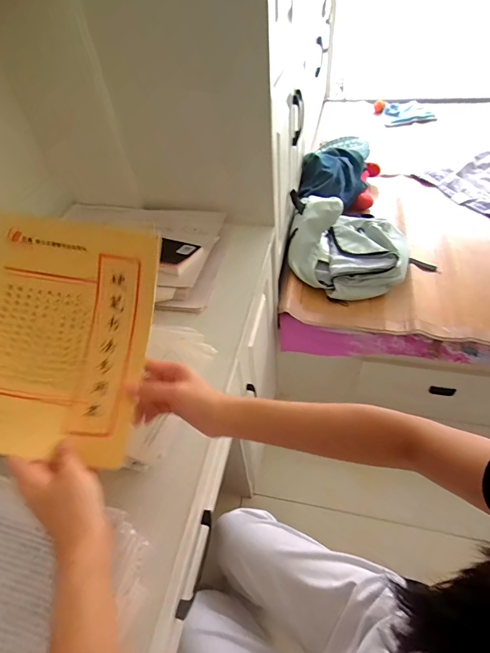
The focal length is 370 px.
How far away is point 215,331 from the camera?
67.3 centimetres

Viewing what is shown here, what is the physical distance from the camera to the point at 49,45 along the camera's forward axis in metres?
0.685

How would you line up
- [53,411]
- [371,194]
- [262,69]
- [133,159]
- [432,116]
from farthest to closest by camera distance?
[432,116] → [371,194] → [133,159] → [262,69] → [53,411]

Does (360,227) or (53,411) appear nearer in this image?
(53,411)

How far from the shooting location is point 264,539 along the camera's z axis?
63.6 centimetres

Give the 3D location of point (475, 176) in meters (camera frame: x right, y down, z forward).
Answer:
(0.945, -0.618, 1.533)

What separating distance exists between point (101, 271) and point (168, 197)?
519 millimetres

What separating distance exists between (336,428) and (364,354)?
0.743 metres

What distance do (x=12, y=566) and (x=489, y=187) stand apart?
5.896 ft

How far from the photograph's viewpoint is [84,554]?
0.939 ft

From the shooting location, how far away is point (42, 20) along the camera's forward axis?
658 mm

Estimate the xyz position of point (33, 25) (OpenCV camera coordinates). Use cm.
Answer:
(-37.7, -53.7, 66.6)

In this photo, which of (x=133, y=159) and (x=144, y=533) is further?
(x=133, y=159)

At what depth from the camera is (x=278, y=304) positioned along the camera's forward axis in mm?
1067

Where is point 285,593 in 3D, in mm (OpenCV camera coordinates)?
(61, 408, 571)

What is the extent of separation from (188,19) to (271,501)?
1.187 m

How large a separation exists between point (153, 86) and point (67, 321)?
566 mm

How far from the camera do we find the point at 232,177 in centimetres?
81.5

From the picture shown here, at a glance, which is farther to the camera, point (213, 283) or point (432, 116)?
point (432, 116)

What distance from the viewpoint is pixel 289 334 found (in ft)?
3.532

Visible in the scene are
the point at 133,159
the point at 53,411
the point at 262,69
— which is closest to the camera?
the point at 53,411

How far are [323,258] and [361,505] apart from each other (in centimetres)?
73.7

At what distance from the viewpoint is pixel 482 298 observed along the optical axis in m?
1.218
